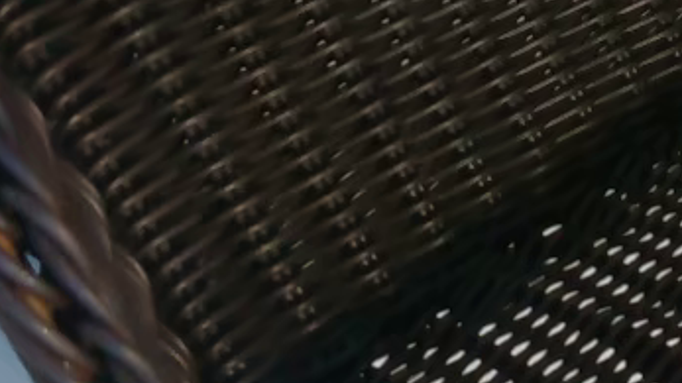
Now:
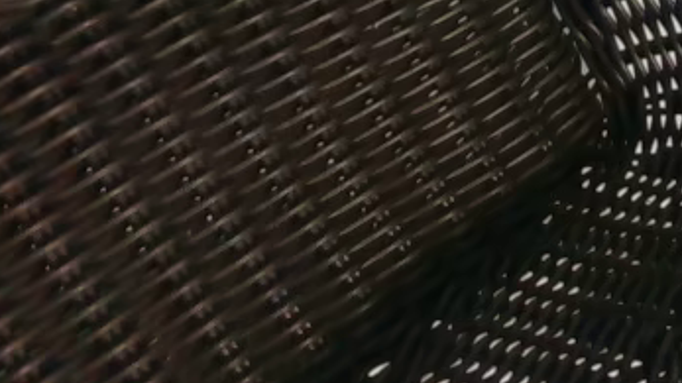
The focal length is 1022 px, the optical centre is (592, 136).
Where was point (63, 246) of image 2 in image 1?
[274, 72]
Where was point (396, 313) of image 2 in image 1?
[570, 178]
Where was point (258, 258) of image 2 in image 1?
[448, 106]
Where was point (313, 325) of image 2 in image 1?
[493, 178]
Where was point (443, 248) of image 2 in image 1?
[620, 119]
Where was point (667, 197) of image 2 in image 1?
out of view
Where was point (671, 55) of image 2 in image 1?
out of view
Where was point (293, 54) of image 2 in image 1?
out of view
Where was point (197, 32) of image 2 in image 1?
out of view
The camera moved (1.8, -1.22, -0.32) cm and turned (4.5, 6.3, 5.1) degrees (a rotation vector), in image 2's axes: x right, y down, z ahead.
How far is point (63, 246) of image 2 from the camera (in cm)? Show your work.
Match in image 1: (274, 72)
Lens distortion: small
With the camera's turn undone = (274, 72) rotated by (-4.5, -6.3, -5.1) degrees = (145, 186)
Shift in x = 145 - 63 = 82 px
Pixels from centre = 145 - 592 = -447 px
Depth = (focal length * move right - pixels from centre * move ahead) / shift = (1022 * 1.8 - (-447) * (-0.32)) / 82 = (1839.6 - 143.04) / 82 = 1696.56 / 82 = 20.7 cm
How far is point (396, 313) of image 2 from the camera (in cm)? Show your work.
Match in image 1: (570, 178)
Lens distortion: small
With the camera's turn undone = (570, 178) rotated by (-4.5, -6.3, -5.1) degrees = (464, 266)
Shift in x = 464 - 396 = 68 px
Pixels from centre = 464 - 592 = -128 px
Depth = (focal length * move right - pixels from centre * move ahead) / shift = (1022 * 1.8 - (-128) * (-0.32)) / 68 = (1839.6 - 40.96) / 68 = 1798.64 / 68 = 26.5 cm
